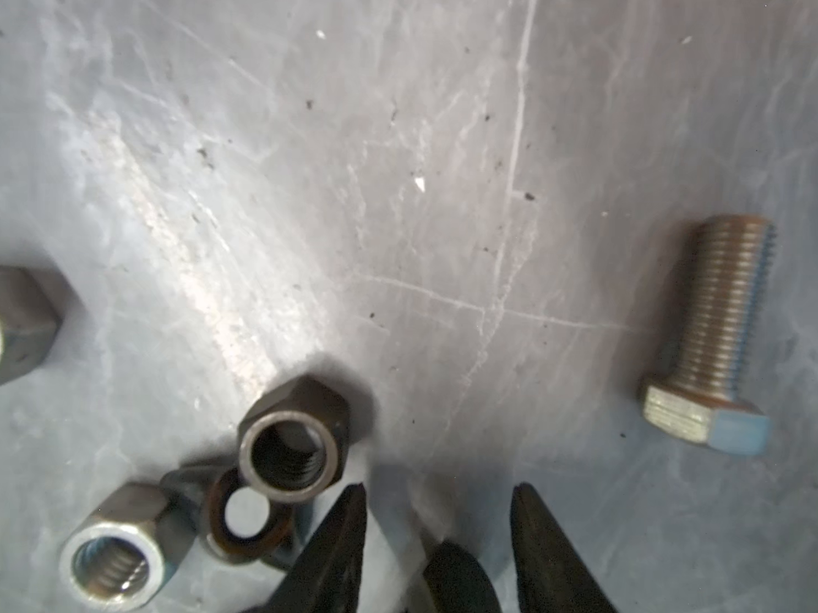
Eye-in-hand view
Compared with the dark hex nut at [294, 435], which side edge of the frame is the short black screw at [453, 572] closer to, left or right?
right

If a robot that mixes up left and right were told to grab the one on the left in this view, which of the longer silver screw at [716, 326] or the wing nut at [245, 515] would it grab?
the longer silver screw

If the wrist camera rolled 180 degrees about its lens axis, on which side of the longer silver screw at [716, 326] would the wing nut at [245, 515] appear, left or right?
right

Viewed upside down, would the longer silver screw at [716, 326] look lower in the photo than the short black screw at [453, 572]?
yes

